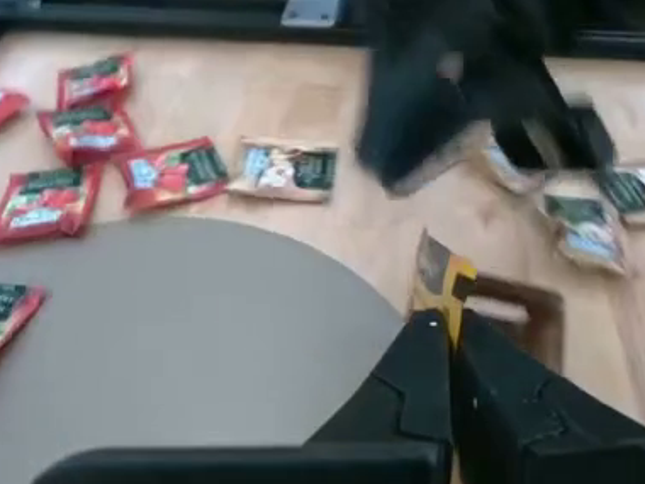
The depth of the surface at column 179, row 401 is 30.5 cm.
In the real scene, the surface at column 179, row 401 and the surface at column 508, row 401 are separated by 26.7 cm, point to point.
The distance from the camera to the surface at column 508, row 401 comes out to 6.5 cm.
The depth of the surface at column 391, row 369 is 7.7 cm.
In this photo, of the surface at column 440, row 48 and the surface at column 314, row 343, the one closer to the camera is the surface at column 440, row 48.
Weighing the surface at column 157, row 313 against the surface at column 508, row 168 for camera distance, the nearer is the surface at column 157, row 313.
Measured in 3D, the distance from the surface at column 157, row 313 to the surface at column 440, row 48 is 23.2 cm.
